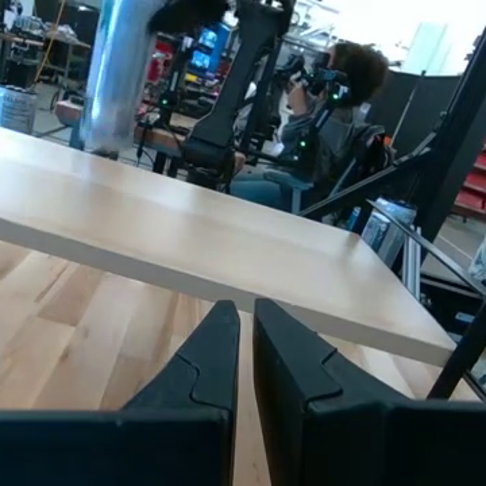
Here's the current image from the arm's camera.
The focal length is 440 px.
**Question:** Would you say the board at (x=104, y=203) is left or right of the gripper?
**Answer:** Left

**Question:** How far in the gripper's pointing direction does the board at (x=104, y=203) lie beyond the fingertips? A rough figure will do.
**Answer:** 19 cm

